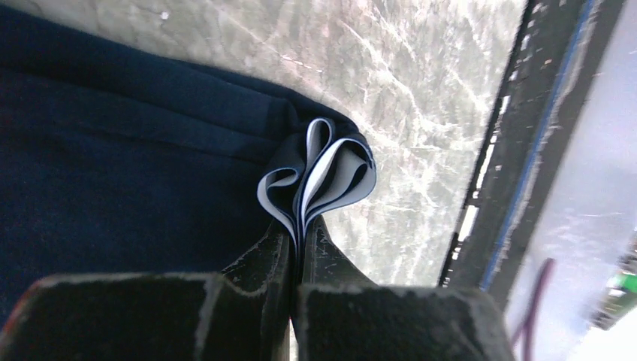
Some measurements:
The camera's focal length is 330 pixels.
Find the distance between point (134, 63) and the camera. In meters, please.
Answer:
0.105
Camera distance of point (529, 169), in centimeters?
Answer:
26.7
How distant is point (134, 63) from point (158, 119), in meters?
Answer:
0.019
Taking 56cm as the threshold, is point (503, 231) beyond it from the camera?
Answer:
No
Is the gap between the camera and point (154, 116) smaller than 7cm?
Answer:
No
